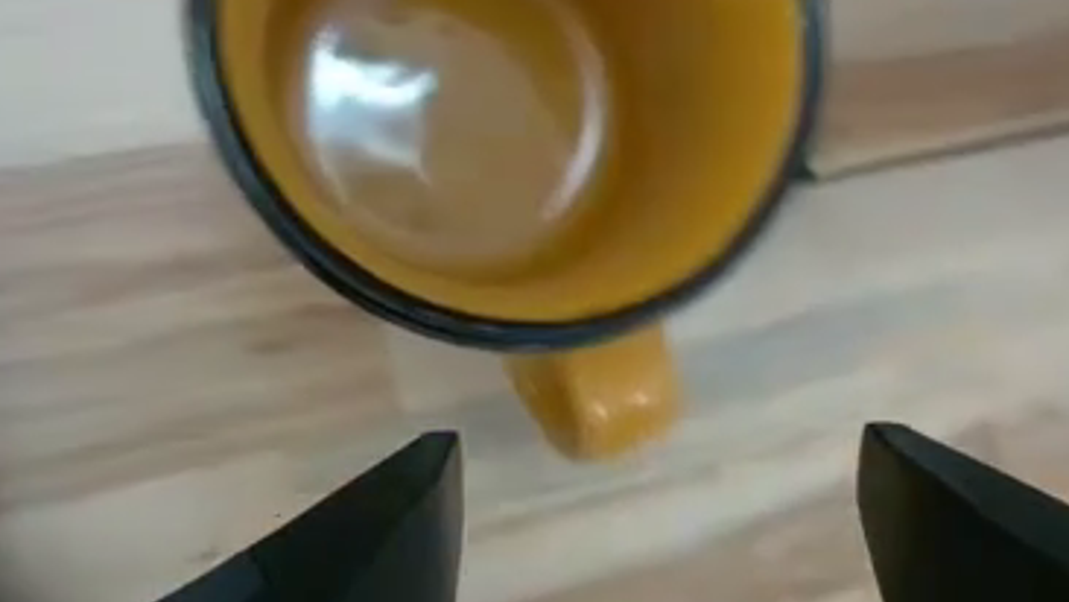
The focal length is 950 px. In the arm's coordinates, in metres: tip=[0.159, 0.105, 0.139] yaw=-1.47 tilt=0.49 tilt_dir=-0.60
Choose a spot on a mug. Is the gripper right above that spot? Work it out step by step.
Mug: at (506, 48)
Where the gripper would land: (425, 388)
Gap right in the picture ~ 0.017 m
Gap up in the picture ~ 0.089 m
Picture right, in the arm's axes = (cos(yaw), sin(yaw)) = (cos(-1.47), sin(-1.47)) = (0.101, -0.995)
Picture up, in the arm's axes = (-sin(yaw), cos(yaw)) = (0.995, 0.101)
Move = gap right * picture right + gap up * picture up = 0.017 * (0.101, -0.995) + 0.089 * (0.995, 0.101) = (0.090, -0.008) m
Target = tip + move = (0.159, 0.105) + (0.090, -0.008) = (0.249, 0.097) m
Length of the move = sqrt(0.090**2 + (-0.008)**2) = 0.090 m
Lined up (within 0.02 m)? 0.090 >= 0.02, so no
